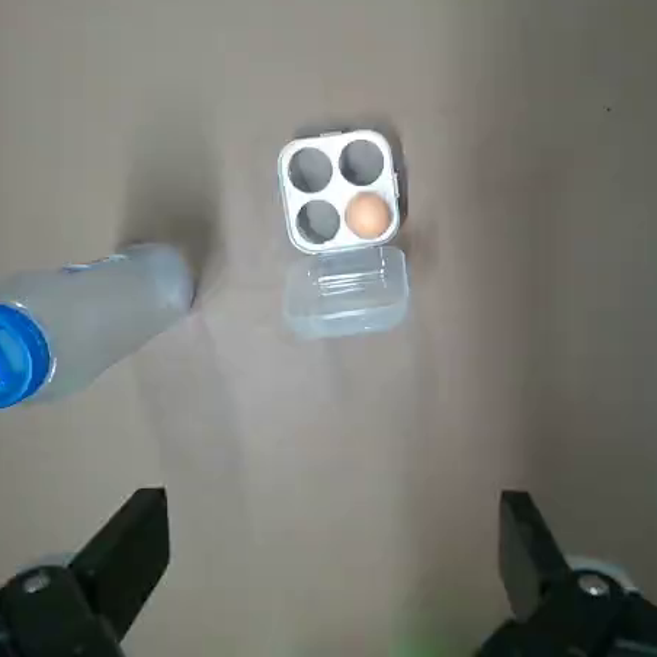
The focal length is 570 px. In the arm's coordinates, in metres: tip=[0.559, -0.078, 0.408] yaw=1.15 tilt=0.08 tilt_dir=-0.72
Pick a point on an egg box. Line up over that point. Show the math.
Egg box: pixel (346, 289)
Going straight down, the gripper lands at: (371, 307)
Error right in the image ≈ -0.026 m
Error up in the image ≈ -0.002 m
Image right, in the arm's axes = (cos(yaw), sin(yaw)) = (cos(1.15), sin(1.15)) = (0.408, 0.913)
Image up, in the arm's axes = (-sin(yaw), cos(yaw)) = (-0.913, 0.408)
Move = error right × image right + error up × image up = -0.026 × (0.408, 0.913) + (-0.002) × (-0.913, 0.408) = (-0.009, -0.025) m
Goal = tip + move = (0.559, -0.078) + (-0.009, -0.025) = (0.550, -0.103) m
Length of the move = √((-0.009)² + (-0.025)²) = 0.027 m
Lined up before moving (within 0.02 m)? 0.027 ≥ 0.02, so no
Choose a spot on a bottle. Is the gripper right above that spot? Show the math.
Bottle: pixel (39, 333)
Going straight down, the gripper lands at: (371, 307)
Error right in the image ≈ -0.197 m
Error up in the image ≈ 0.003 m
Image right, in the arm's axes = (cos(yaw), sin(yaw)) = (cos(1.15), sin(1.15)) = (0.408, 0.913)
Image up, in the arm's axes = (-sin(yaw), cos(yaw)) = (-0.913, 0.408)
Move = error right × image right + error up × image up = -0.197 × (0.408, 0.913) + 0.003 × (-0.913, 0.408) = (-0.083, -0.179) m
Goal = tip + move = (0.559, -0.078) + (-0.083, -0.179) = (0.476, -0.257) m
Length of the move = √((-0.083)² + (-0.179)²) = 0.197 m
Lined up (within 0.02 m)? 0.197 ≥ 0.02, so no
